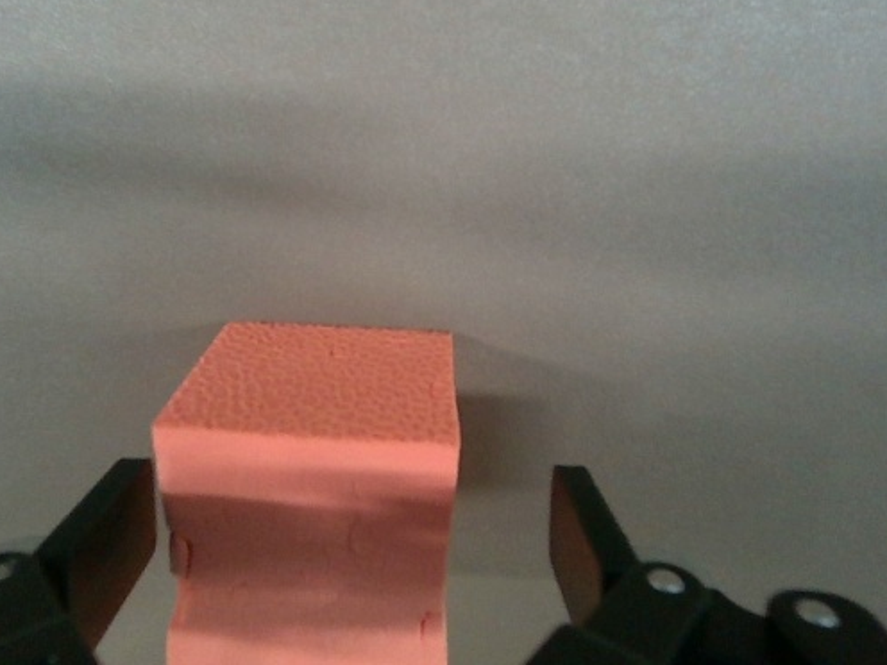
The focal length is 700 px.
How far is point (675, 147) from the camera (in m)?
0.164
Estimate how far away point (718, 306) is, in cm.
17.3
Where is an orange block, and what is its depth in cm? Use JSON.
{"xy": [306, 446], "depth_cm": 12.3}
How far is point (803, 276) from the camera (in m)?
0.170
